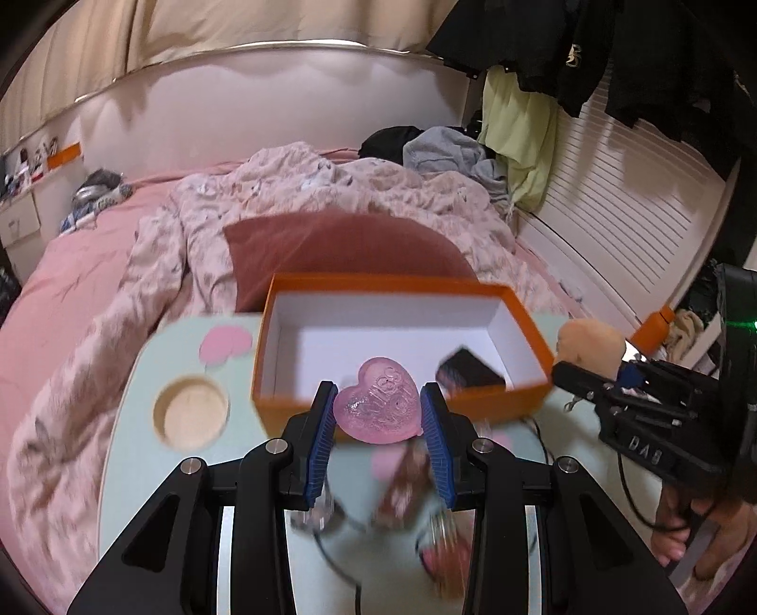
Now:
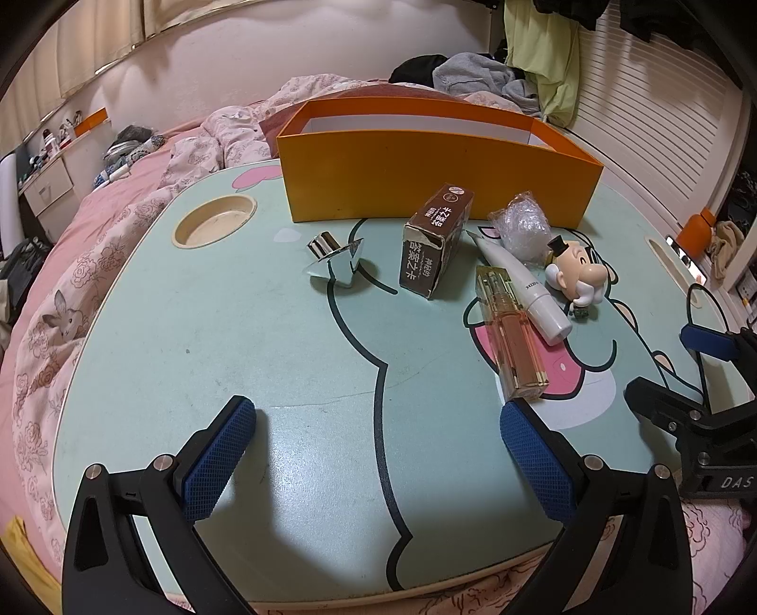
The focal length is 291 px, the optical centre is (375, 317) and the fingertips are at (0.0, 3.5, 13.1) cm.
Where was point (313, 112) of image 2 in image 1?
[281, 289]
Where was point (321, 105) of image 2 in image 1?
[289, 282]
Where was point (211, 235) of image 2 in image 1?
[187, 428]
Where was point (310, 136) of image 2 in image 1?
[286, 405]
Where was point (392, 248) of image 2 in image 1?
[359, 482]
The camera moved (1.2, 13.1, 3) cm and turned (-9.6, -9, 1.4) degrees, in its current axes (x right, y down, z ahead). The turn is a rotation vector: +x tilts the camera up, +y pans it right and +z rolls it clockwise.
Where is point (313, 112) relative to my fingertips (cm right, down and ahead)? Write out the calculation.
In image 1: (281, 289)
Lens distortion: too large to triangulate
Estimated depth: about 22.6 cm
Right of the camera: about -6.1 cm
Down from the camera: about -19.9 cm
Offset = (right, down, depth) - fingertips = (-6.1, -19.9, 22.6) - (0.0, 3.5, 13.1) = (-6.1, -23.4, 9.5) cm
Between the fingers? no
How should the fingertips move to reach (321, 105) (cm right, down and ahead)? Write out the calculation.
In image 1: (289, 282)
Lens distortion: too large to triangulate
Estimated depth: about 22.1 cm
Right of the camera: about -5.2 cm
Down from the camera: about -20.4 cm
Offset = (right, down, depth) - fingertips = (-5.2, -20.4, 22.1) - (0.0, 3.5, 13.1) = (-5.2, -23.9, 9.0) cm
Between the fingers? no
